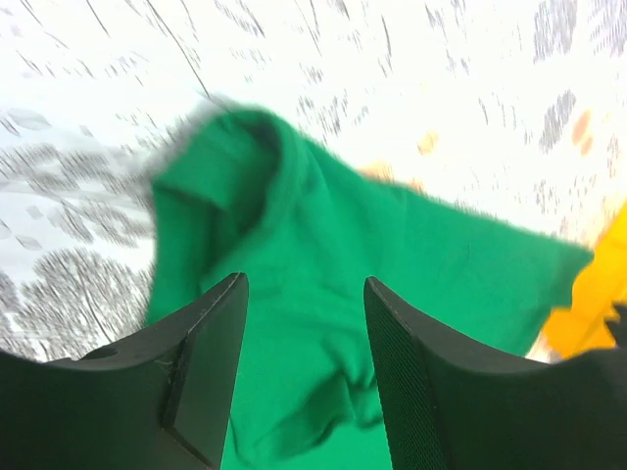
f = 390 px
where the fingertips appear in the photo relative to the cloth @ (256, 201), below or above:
below
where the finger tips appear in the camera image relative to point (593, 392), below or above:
above
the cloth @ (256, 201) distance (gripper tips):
4.9 centimetres
